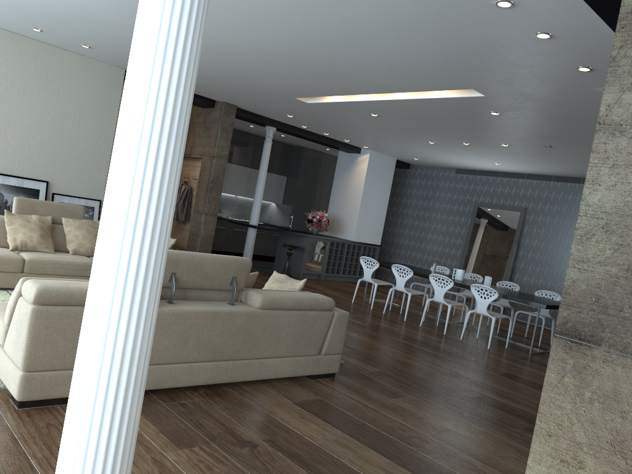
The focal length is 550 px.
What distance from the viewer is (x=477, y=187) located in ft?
39.8

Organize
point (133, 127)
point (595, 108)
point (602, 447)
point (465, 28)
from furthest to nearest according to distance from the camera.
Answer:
point (595, 108) > point (465, 28) > point (602, 447) > point (133, 127)

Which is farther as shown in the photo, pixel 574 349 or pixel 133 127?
pixel 574 349

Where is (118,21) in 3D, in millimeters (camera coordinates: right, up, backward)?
(-2099, 2289, -5826)

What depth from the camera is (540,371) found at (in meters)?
6.60

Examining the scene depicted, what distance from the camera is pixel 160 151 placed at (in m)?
1.31

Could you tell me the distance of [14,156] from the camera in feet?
24.4

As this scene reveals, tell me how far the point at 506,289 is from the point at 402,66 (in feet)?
15.5

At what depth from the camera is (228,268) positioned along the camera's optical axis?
4.01m

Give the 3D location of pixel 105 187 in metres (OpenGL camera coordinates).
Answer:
(-3.20, 0.75, -8.31)

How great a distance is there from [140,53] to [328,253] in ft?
34.6

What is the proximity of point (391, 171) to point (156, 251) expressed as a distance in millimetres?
11663

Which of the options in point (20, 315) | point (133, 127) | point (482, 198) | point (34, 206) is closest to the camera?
point (133, 127)

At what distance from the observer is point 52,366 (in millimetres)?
3106

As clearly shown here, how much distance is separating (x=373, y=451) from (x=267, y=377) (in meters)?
1.14

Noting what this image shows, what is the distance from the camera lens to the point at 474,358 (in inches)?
261

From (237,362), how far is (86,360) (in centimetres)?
274

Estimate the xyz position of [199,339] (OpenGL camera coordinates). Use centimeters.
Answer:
(-80, -70, -373)

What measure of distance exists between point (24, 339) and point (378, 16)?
340cm

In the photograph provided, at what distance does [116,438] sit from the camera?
133 cm

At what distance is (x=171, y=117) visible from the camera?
51.6 inches

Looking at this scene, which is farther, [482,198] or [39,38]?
[482,198]
